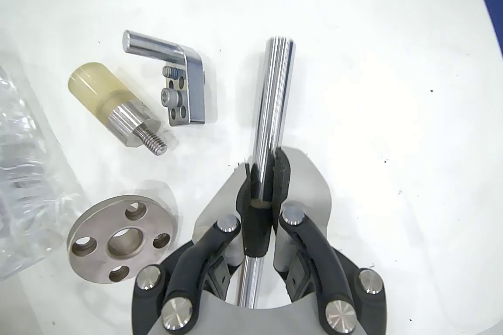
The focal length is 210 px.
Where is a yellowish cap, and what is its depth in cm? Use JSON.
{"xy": [109, 100], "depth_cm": 11.4}
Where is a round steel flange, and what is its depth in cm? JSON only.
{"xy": [118, 243], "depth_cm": 12.4}
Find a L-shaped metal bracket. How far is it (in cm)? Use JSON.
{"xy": [184, 82], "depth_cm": 11.1}
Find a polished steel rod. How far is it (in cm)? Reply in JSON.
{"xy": [277, 82], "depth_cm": 10.1}
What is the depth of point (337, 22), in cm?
11.6
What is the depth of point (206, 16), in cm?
12.0
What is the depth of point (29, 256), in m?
0.121
